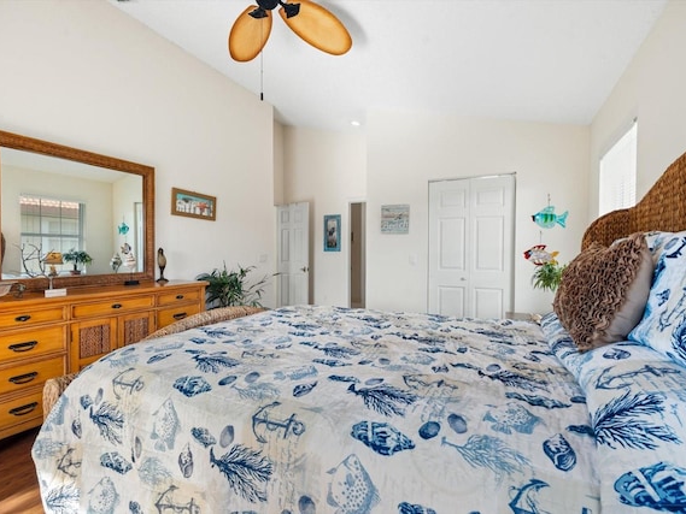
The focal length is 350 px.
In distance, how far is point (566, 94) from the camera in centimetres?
291

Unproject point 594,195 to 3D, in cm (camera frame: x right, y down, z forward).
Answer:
(227, -55, 319)

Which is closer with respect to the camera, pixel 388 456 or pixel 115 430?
pixel 388 456

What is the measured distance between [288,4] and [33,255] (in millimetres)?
2408

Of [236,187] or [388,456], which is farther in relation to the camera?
[236,187]

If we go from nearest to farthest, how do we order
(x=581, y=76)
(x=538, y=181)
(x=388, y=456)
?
(x=388, y=456) → (x=581, y=76) → (x=538, y=181)

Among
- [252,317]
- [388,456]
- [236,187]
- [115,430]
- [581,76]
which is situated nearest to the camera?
[388,456]

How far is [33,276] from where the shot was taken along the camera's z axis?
243 cm

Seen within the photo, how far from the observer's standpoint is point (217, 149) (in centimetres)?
404

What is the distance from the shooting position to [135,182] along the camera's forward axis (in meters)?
3.15

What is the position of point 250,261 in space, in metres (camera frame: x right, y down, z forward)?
(-1.20, 0.06, 4.54)

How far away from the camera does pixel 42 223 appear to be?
2484mm

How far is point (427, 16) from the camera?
233cm

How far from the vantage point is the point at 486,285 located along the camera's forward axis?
3.88 metres

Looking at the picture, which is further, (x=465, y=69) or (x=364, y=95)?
(x=364, y=95)

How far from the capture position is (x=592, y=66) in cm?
244

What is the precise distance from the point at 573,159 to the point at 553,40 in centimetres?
162

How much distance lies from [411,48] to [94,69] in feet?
8.42

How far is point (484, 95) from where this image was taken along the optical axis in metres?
3.26

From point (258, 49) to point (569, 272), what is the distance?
2533 millimetres

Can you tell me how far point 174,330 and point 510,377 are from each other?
145cm

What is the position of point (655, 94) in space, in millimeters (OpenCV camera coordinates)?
(1665, -868, 1888)

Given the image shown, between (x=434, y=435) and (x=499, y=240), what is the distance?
344 centimetres
